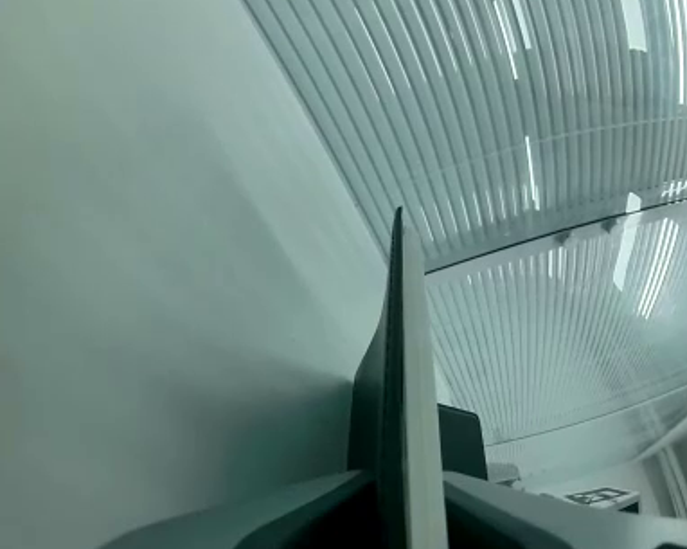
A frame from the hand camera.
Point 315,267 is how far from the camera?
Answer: approximately 10 in
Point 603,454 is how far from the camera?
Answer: approximately 50 in
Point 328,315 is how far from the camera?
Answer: approximately 10 in
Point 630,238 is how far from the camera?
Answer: approximately 15 in
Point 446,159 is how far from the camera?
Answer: approximately 15 in
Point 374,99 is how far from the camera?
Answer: approximately 14 in
